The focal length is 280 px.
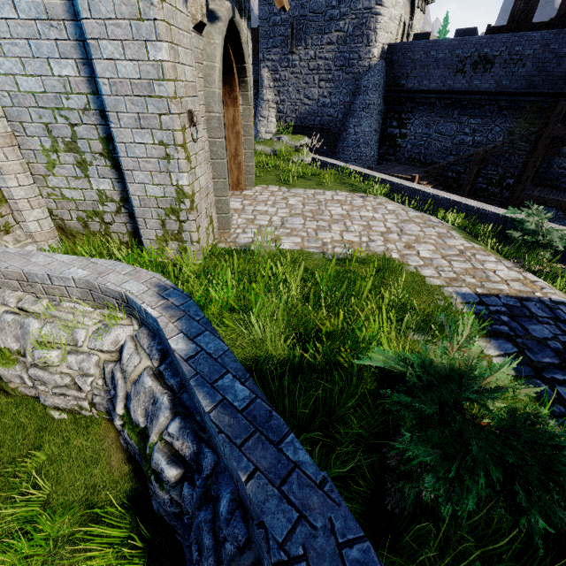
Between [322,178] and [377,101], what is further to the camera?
[377,101]

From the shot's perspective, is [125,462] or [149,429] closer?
[149,429]

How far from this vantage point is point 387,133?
21844 millimetres

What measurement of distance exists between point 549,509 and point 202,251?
4959mm

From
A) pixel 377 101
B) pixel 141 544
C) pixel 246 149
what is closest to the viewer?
pixel 141 544

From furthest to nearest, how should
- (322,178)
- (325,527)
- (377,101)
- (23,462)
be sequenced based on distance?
(377,101)
(322,178)
(23,462)
(325,527)

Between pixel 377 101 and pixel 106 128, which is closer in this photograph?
pixel 106 128

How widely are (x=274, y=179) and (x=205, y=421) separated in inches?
361

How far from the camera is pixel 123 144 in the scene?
13.2 feet

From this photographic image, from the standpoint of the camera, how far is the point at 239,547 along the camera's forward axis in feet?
6.07

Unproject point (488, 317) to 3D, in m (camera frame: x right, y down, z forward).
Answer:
(2.95, 0.50, 4.05)

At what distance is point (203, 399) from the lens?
217cm

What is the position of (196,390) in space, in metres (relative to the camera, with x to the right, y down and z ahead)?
(-0.68, 0.85, 2.23)

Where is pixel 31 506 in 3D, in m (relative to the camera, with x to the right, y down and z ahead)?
(-3.19, 2.83, 3.59)

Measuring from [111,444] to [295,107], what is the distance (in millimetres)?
25589

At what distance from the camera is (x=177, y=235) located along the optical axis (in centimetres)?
476

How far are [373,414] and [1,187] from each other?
6.14m

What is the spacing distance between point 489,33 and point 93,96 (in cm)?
2259

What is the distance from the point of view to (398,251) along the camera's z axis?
5.69 meters

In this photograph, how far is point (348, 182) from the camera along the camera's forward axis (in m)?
10.3

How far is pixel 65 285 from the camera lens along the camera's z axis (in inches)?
143

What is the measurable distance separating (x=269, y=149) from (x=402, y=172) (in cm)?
943

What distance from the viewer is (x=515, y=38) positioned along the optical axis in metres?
15.1
